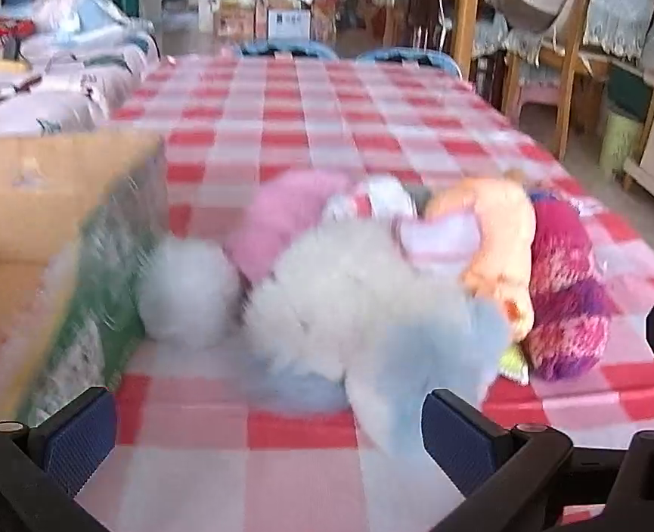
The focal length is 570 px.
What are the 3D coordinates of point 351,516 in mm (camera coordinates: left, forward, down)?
(-13, 234, 111)

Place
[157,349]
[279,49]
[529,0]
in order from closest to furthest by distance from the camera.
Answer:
[157,349] < [279,49] < [529,0]

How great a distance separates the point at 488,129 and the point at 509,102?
66.53 inches

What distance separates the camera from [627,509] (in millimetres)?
65

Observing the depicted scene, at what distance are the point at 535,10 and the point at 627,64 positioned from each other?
400 millimetres

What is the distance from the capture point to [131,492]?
0.763 ft

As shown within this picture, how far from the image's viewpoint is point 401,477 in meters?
0.254

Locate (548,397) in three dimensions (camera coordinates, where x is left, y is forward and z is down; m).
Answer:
(-0.131, 0.306, 0.076)

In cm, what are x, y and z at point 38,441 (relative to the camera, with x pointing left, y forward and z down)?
(5.4, 9.3, 3.4)

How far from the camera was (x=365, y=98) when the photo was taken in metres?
0.743

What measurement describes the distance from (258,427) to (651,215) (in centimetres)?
165.9

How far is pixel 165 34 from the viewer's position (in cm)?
357.4

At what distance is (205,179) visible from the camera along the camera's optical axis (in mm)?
501

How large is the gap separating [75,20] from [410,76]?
3.659ft

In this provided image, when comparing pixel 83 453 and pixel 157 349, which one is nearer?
pixel 83 453

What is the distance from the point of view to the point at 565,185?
1.864ft

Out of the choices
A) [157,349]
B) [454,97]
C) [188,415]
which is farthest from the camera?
[454,97]

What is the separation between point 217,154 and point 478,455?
492 mm

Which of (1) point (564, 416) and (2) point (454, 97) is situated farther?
(2) point (454, 97)

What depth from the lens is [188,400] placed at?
28.4 centimetres

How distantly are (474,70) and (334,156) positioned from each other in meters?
2.126

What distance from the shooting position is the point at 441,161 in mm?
584

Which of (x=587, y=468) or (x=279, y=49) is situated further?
(x=279, y=49)
